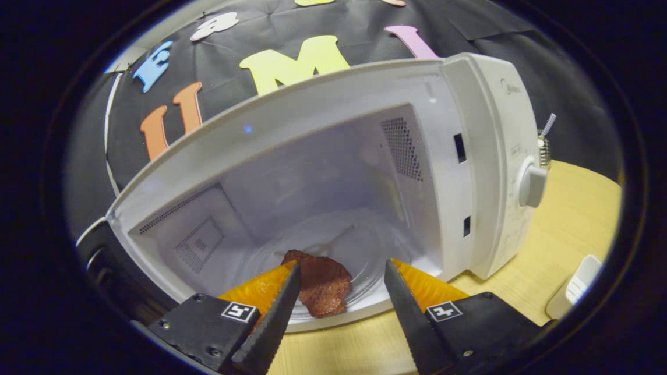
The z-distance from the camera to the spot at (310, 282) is 0.207 metres.
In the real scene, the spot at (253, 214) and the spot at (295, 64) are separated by 0.561 metres, point to point.
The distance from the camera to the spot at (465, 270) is 0.180 metres.
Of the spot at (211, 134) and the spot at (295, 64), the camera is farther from the spot at (295, 64).
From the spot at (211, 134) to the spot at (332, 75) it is 0.073 metres.
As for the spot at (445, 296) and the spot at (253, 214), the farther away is the spot at (253, 214).
